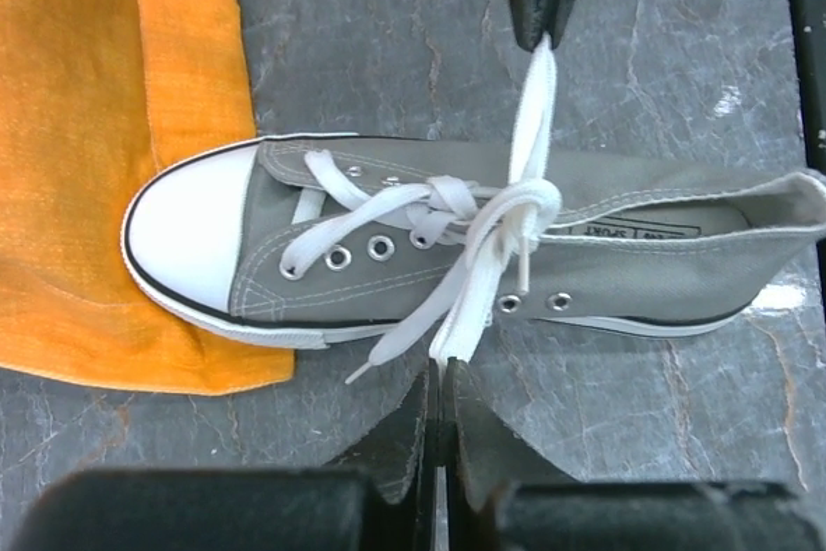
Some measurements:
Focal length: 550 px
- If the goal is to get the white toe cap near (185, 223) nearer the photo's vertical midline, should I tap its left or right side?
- Left.
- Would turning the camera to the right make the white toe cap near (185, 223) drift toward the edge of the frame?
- Yes.
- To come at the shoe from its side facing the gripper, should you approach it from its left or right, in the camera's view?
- Right.
